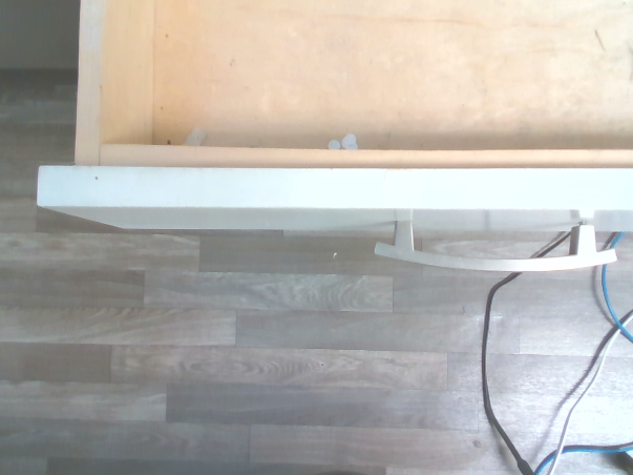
* **farthest of the spot at <586, 208> and the spot at <265, 431>:** the spot at <265, 431>
* **measured depth of the spot at <145, 270>:** 115.0cm
* **true distance the spot at <586, 208> to the spot at <557, 275>:** 84.7cm
* **closer one (the spot at <454, 335>, the spot at <414, 59>):** the spot at <414, 59>
* **the spot at <7, 415> camera distance:** 115.0cm
* **spatial distance the spot at <414, 59> to the spot at <265, 431>:** 85.1cm
* **camera depth of the spot at <557, 275>:** 112.0cm
* **the spot at <7, 415> to the spot at <454, 335> straight line:** 81.0cm
